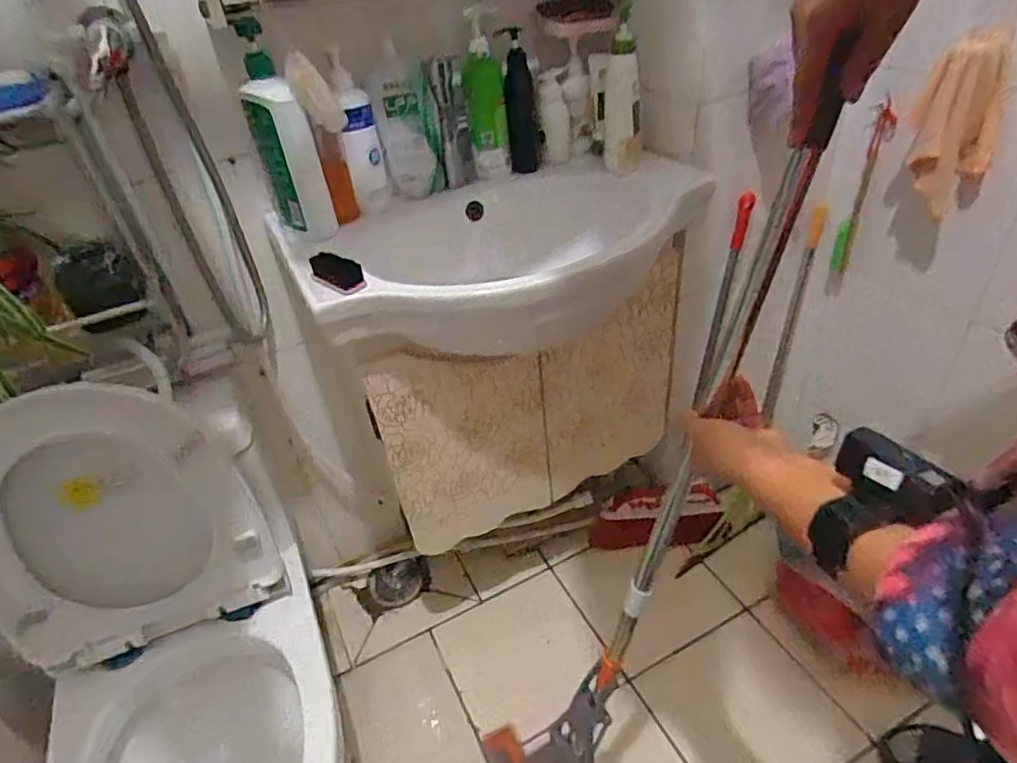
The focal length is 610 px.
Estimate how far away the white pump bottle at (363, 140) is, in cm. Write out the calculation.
Opposite edges: (337, 46), (377, 210)
Physical span ≈ 24.6 cm
Apparent span = √((377 - 337)² + (210 - 46)²) = 169 px
Distance from the camera = focal length × physical span / apparent span = 610 × 24.6 / 169 = 88.8 cm
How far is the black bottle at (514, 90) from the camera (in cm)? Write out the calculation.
Opposite edges: (510, 25), (528, 173)
Physical span ≈ 24.0 cm
Apparent span = √((528 - 510)² + (173 - 25)²) = 149 px
Distance from the camera = focal length × physical span / apparent span = 610 × 24.0 / 149 = 98.3 cm
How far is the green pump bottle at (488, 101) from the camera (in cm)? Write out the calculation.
Opposite edges: (472, 5), (496, 175)
Physical span ≈ 26.7 cm
Apparent span = √((496 - 472)² + (175 - 5)²) = 172 px
Distance from the camera = focal length × physical span / apparent span = 610 × 26.7 / 172 = 94.7 cm
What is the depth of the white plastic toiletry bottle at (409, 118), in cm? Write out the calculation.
Opposite edges: (386, 37), (422, 198)
Physical span ≈ 25.8 cm
Apparent span = √((422 - 386)² + (198 - 37)²) = 165 px
Distance from the camera = focal length × physical span / apparent span = 610 × 25.8 / 165 = 95.4 cm
